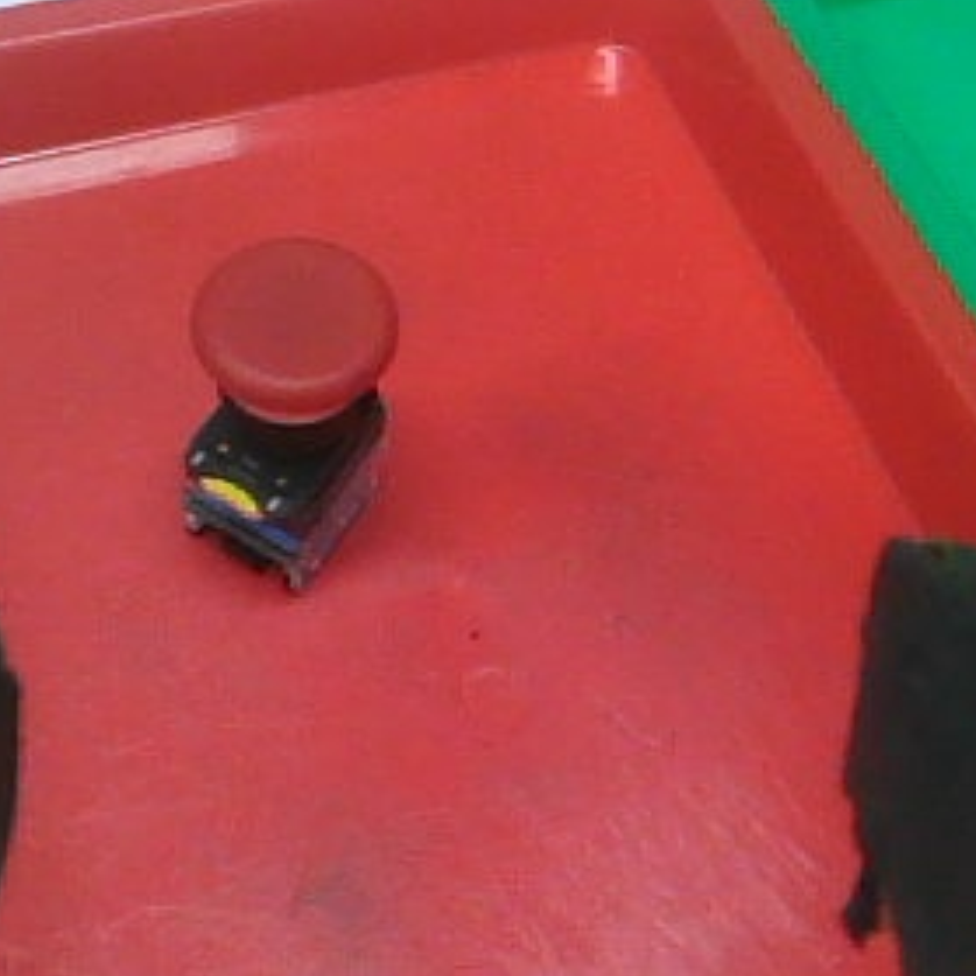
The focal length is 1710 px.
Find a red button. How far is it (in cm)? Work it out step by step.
Position in the image: (295, 320)
Edge pixels: (194, 330), (397, 330)
Apparent size = 397 - 194 = 203 px
True size ≈ 3.7 cm
Distance = focal length · true size / apparent size = 1710 · 3.7 / 203 = 31.2 cm
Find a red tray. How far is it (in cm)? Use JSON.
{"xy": [442, 858], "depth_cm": 33.1}
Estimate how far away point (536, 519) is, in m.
0.380
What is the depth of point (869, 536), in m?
0.384
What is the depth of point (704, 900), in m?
0.331
